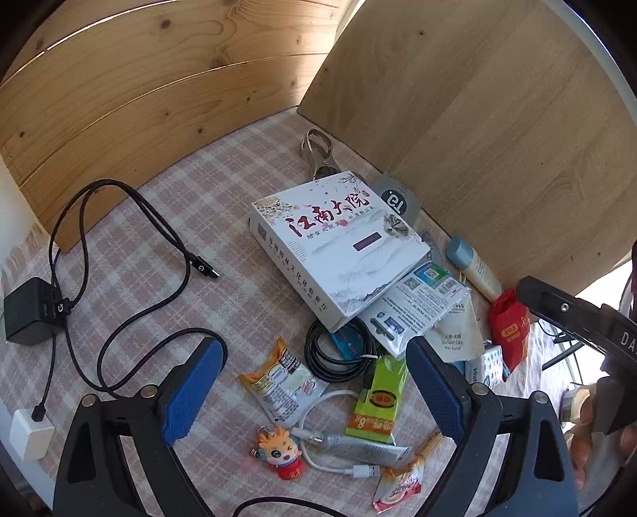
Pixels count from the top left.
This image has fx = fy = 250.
[INFO] the point at <185, 297> camera distance (cm): 16.6
[INFO] 3D dist the point at <174, 255> to the point at <318, 290> (cm): 11.9
[INFO] the point at <385, 191> depth from viewpoint (cm): 28.2
[INFO] dist the point at <385, 191> to the point at <187, 383> (cm): 28.4
[INFO] nearer of the point at <187, 383> and the point at <174, 255>: point at <187, 383>
[INFO] the point at <267, 473> depth (from camera) (cm): 13.4
